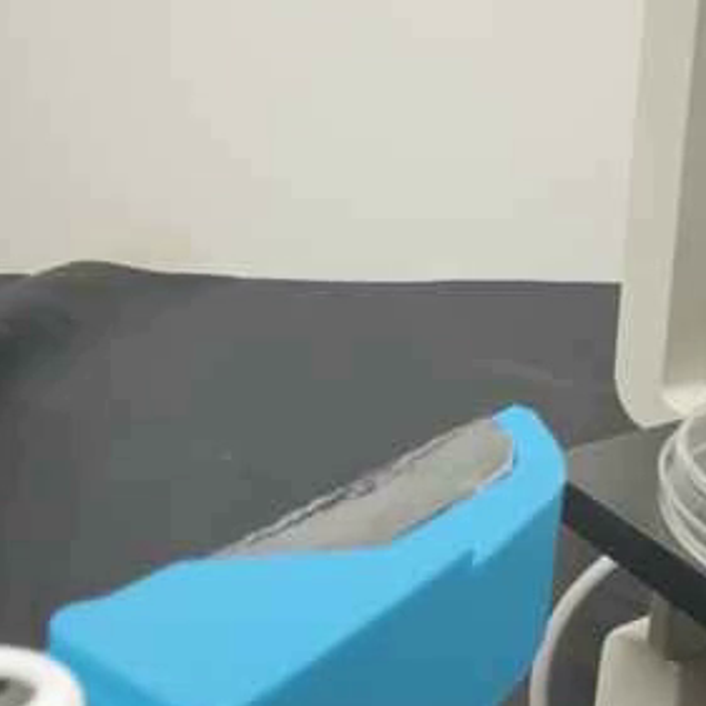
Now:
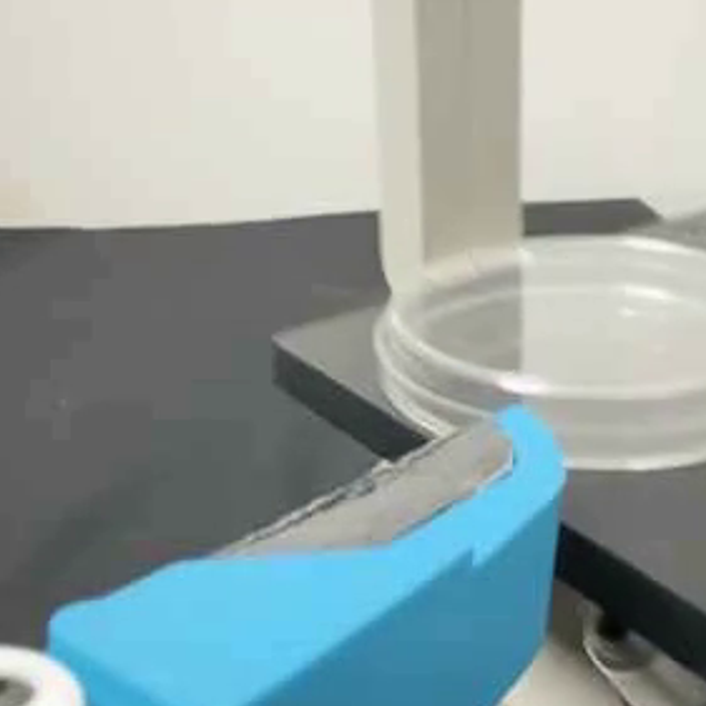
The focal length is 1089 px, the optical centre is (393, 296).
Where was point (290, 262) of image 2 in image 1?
[439, 331]
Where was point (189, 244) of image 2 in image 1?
[340, 305]
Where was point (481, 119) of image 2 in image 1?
out of view
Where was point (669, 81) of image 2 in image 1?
out of view
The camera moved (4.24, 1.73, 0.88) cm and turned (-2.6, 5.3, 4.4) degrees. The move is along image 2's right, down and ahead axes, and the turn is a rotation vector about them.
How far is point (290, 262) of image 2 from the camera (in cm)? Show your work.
Match in image 1: (439, 331)
Lens distortion: small
Corrected for the turn = (439, 331) rotated by (2.6, -5.3, -4.4) degrees = (339, 282)
Parallax in x = 339 - 290 = 49 px
Pixels from centre = 339 - 393 = -54 px
Depth = (focal length × move right - pixels from centre × move ahead) / parallax = (1089 × 4.24 - (-54) × 0.88) / 49 = (4617.36 - (-47.52)) / 49 = 4664.88 / 49 = 95.2 cm
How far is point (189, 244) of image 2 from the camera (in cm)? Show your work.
Match in image 1: (340, 305)
Lens distortion: small
Corrected for the turn = (340, 305) rotated by (2.6, -5.3, -4.4) degrees = (237, 263)
Parallax in x = 237 - 189 = 48 px
Pixels from centre = 237 - 393 = -156 px
Depth = (focal length × move right - pixels from centre × move ahead) / parallax = (1089 × 4.24 - (-156) × 0.88) / 48 = (4617.36 - (-137.28)) / 48 = 4754.64 / 48 = 99.1 cm
